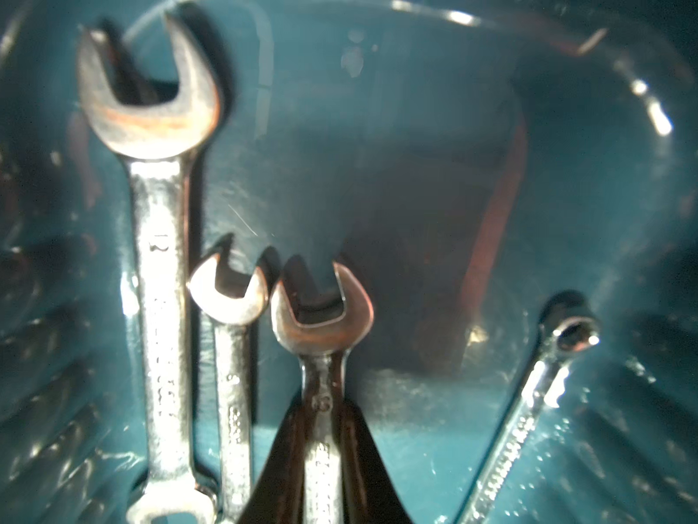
I'd like the distance from the camera to the surface at [581, 52]. Roughly is fine. Don't use digits.

Seven centimetres.

Who is nearer to the camera, the surface at [374, 154] or the surface at [129, 423]?

The surface at [374, 154].

Distance between the surface at [327, 286] and the surface at [482, 231] please
Roughly is fine. Don't use digits.

Four centimetres.

